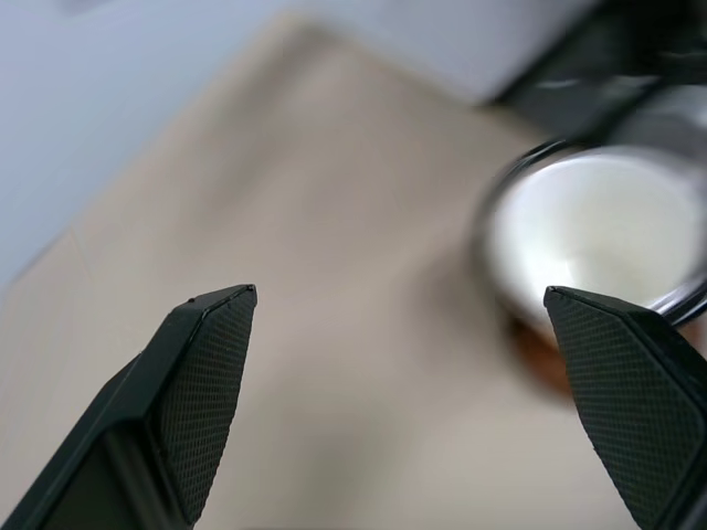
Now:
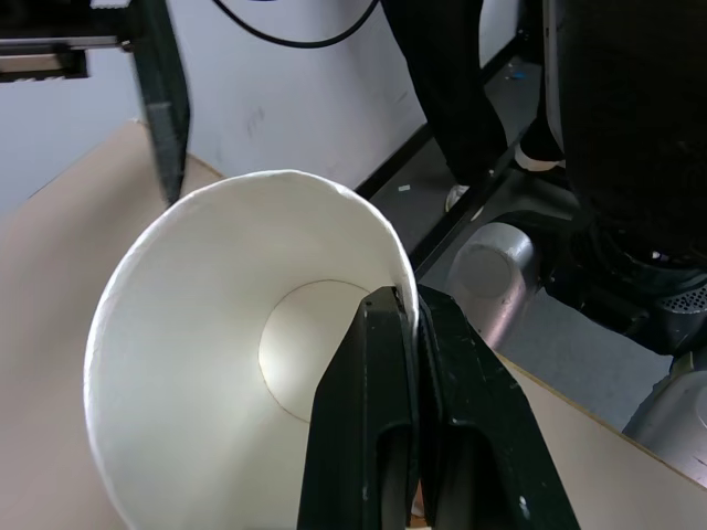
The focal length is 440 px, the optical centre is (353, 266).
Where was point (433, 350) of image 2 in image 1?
on the gripper
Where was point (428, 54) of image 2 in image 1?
out of view
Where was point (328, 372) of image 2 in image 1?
on the gripper
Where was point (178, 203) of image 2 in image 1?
moved
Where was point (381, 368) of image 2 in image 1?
on the gripper
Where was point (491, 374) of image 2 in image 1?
on the gripper
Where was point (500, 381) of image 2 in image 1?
on the gripper
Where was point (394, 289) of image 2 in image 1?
on the gripper
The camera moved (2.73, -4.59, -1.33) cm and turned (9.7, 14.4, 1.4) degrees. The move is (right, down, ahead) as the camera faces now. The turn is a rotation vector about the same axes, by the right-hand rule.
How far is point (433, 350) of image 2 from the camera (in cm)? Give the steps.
In image 1: it moves with the camera, so can't triangulate
Depth ≈ 6.9 cm
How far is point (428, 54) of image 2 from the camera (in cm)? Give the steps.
In image 1: out of view, so can't triangulate
Depth ≈ 87.4 cm
